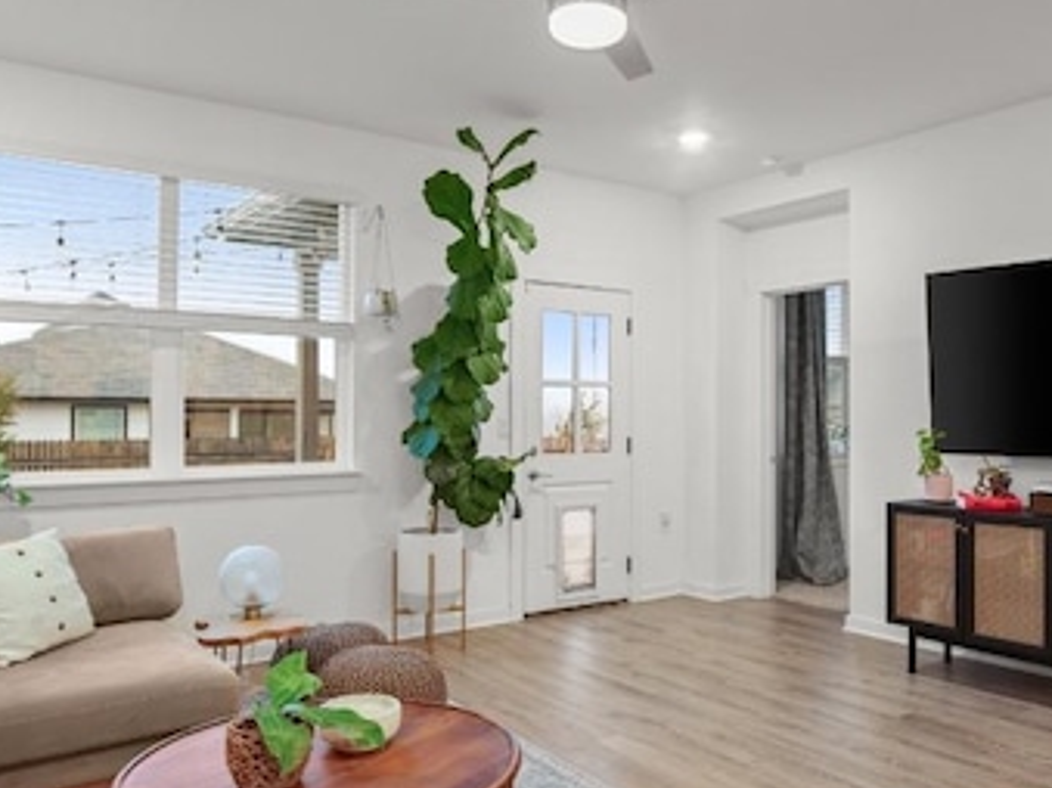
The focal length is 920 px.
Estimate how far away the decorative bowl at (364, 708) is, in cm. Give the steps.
Edge pixels: (322, 730), (400, 730)
Physical span ≈ 20.1 cm
Span in the image = 400 - 322 = 78 px
Depth = focal length · physical span / span in the image = 920 · 20.1 / 78 = 237.1 cm
